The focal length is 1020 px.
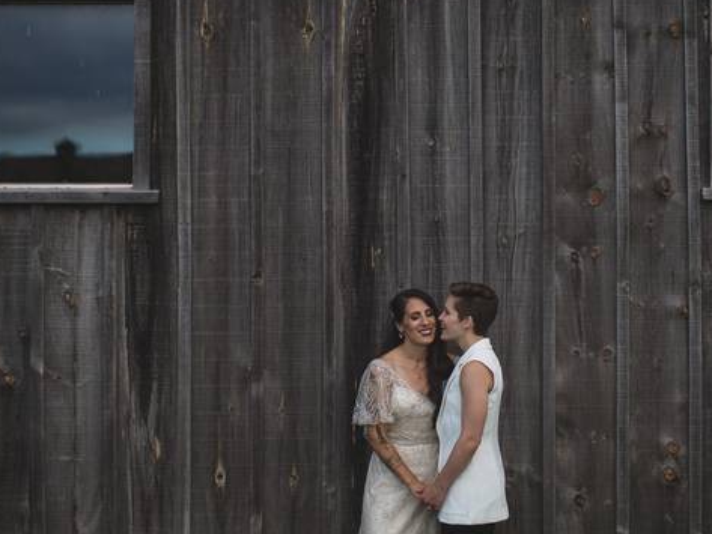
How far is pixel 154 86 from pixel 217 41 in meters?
0.35

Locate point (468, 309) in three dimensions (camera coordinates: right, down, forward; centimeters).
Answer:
(47, 18, 424)

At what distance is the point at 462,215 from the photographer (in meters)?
4.59

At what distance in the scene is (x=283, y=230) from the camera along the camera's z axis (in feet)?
15.2

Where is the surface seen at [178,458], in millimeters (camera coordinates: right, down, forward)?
(-794, 856, 4672)

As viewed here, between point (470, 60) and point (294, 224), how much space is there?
1098mm

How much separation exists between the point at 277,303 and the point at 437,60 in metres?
1.32

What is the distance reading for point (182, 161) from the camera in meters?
4.64

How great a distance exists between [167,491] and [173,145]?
1.56m

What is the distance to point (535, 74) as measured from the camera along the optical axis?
4585 mm

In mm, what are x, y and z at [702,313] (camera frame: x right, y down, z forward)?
(1589, 214, 4579)

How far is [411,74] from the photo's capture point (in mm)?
4592

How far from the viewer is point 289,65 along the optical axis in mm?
4619

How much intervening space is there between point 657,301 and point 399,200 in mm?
1268

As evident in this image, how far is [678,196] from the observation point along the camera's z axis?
15.0 ft

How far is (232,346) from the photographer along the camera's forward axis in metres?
4.65

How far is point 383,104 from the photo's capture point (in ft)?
15.1

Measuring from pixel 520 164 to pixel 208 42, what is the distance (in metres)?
1.52
